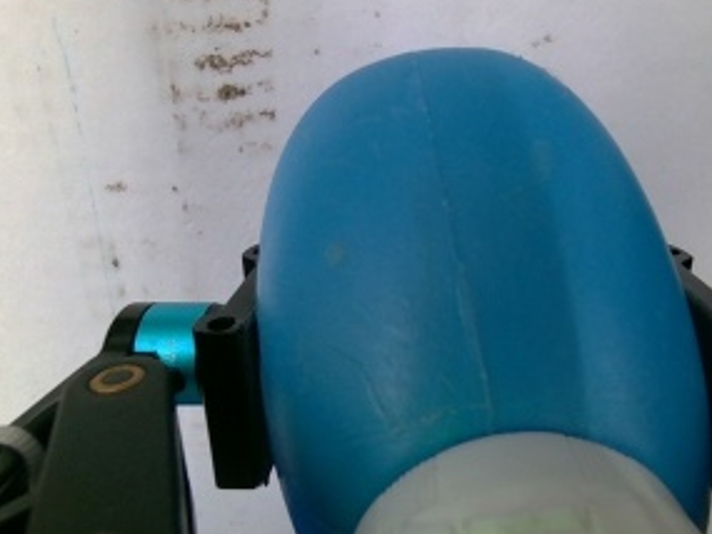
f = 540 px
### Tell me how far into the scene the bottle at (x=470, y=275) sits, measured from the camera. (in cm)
6.9

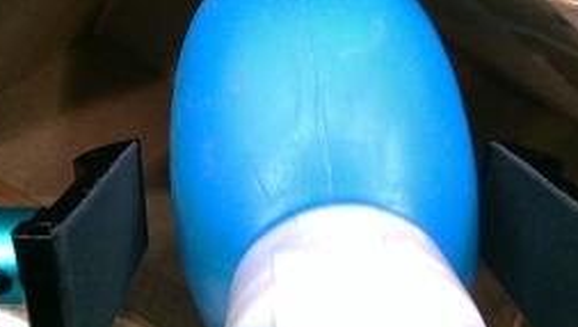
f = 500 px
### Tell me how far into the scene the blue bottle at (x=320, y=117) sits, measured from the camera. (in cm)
7.8

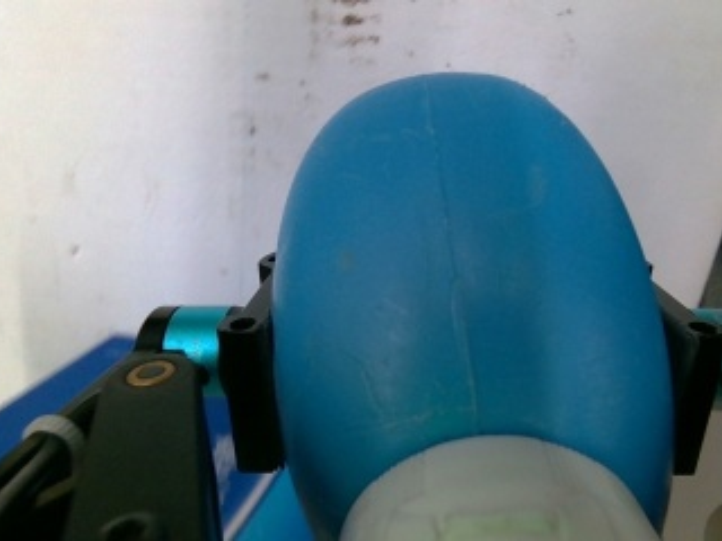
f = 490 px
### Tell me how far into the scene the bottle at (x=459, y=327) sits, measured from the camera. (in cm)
6.6

